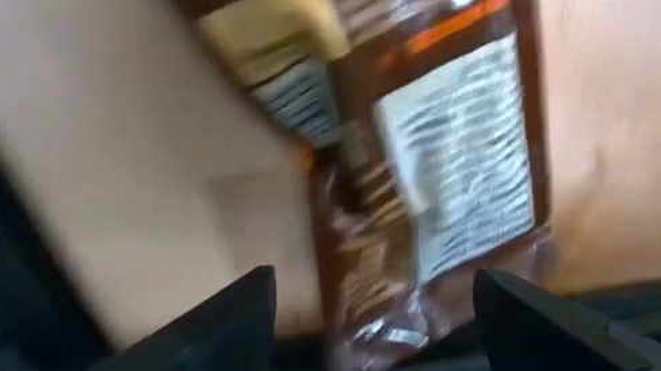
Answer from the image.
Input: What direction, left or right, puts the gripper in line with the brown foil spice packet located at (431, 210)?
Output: Right
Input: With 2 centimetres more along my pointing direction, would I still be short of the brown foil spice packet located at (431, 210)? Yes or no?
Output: No
